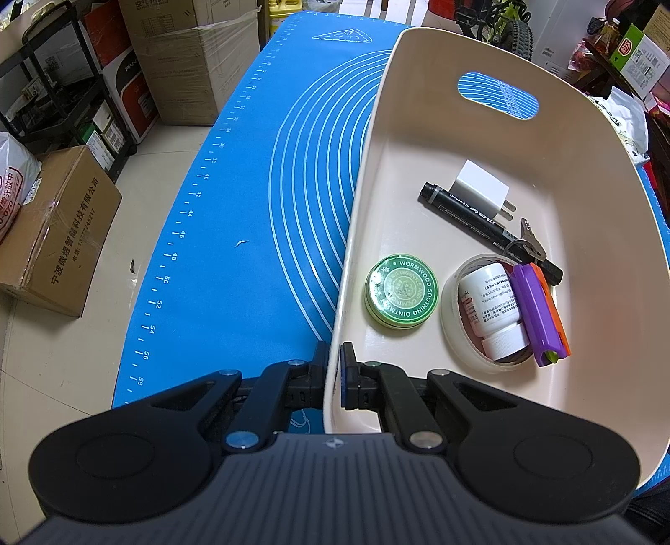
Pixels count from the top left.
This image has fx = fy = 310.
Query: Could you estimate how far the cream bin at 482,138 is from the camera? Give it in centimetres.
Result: About 25.6 centimetres from the camera.
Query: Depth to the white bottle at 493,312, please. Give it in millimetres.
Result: Approximately 180 millimetres.
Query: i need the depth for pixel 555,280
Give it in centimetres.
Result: 21.4 centimetres from the camera.
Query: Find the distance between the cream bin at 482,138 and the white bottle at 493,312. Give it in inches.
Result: Best guess: 6.9 inches.
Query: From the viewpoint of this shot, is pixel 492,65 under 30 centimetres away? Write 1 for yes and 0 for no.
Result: 1
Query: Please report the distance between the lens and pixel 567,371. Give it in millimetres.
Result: I'd say 192 millimetres.
